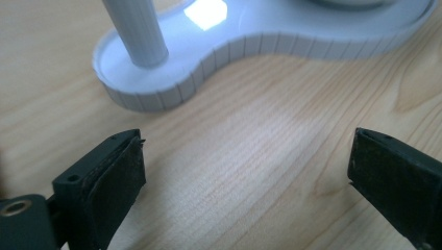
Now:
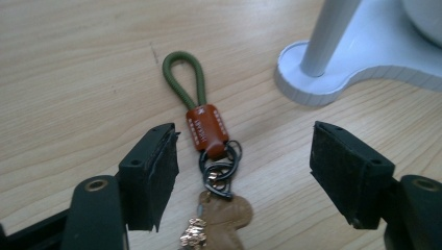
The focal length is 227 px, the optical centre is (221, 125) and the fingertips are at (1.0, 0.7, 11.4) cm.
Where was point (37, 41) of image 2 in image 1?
out of view
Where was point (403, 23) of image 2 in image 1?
out of view
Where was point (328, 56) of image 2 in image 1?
[154, 32]
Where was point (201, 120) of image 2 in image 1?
out of view
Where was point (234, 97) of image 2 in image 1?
[34, 120]
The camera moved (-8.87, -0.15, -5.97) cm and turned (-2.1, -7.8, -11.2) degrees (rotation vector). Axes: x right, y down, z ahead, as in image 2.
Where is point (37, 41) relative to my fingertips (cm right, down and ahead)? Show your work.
Same point in image 1: out of view, so can't triangulate
Depth: about 22.2 cm
Right of the camera: about -18.2 cm
Down from the camera: about -8.3 cm
From the fingertips = (right, down, depth) - fingertips = (-18.2, -8.3, 22.2) - (1.0, 0.7, 11.4) = (-19.2, -9.0, 10.8) cm
Is that point where the fingertips would close? no
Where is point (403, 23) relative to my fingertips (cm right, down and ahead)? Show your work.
Same point in image 1: out of view, so can't triangulate
Depth: about 21.2 cm
Right of the camera: about 17.2 cm
Down from the camera: about -9.6 cm
From the fingertips = (right, down, depth) - fingertips = (17.2, -9.6, 21.2) - (1.0, 0.7, 11.4) = (16.2, -10.3, 9.8) cm
Is that point where the fingertips would close? no
